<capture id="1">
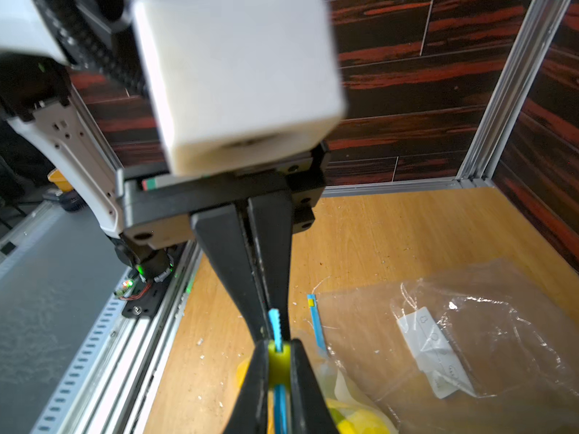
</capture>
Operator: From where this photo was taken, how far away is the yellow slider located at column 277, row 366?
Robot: 3.3 inches
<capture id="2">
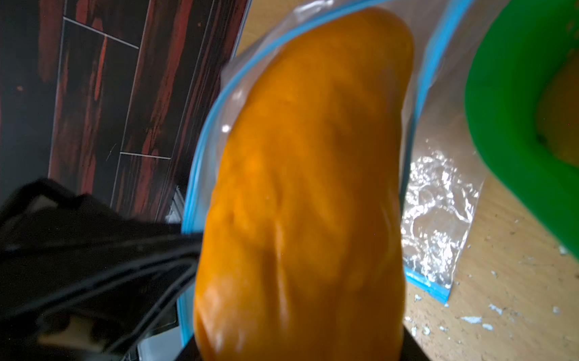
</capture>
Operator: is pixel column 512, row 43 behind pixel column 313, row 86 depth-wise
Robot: yes
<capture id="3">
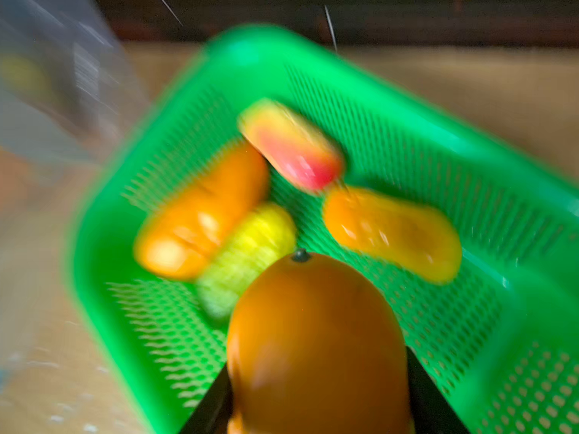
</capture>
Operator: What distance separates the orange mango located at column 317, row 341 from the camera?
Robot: 2.8 inches
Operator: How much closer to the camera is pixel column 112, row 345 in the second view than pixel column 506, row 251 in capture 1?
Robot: 15.5 inches
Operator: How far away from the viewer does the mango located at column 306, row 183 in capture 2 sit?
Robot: 2.5 inches
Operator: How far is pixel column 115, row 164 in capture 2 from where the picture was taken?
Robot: 21.6 inches
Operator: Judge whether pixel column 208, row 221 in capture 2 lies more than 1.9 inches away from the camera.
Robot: yes
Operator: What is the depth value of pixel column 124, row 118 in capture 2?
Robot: 20.2 inches
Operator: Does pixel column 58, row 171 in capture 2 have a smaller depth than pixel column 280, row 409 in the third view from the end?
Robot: no
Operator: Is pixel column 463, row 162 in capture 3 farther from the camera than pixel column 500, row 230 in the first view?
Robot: no
